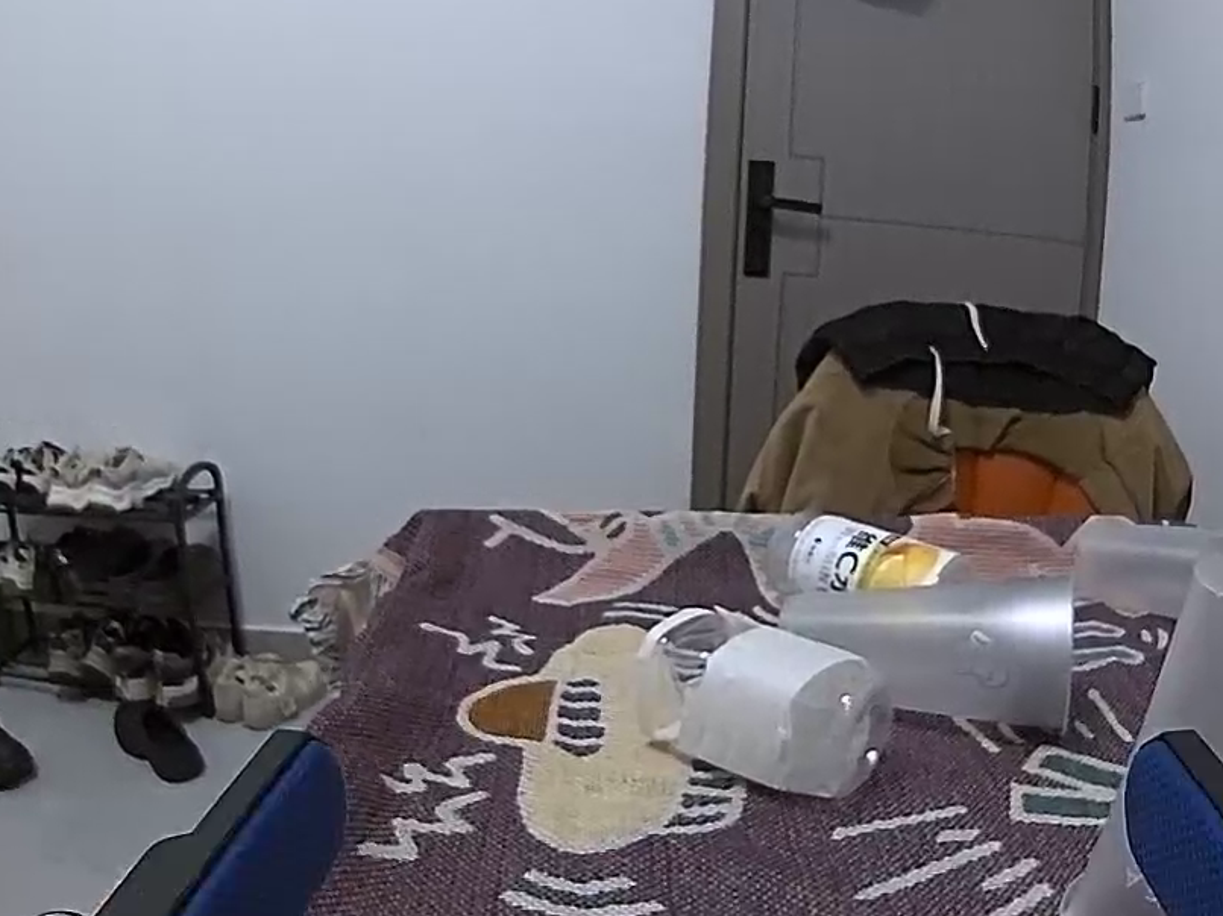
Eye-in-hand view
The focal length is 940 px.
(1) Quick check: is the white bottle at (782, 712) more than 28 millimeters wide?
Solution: yep
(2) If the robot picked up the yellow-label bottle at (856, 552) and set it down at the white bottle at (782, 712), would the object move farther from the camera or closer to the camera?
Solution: closer
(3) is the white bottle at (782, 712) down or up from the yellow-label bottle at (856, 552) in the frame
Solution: down
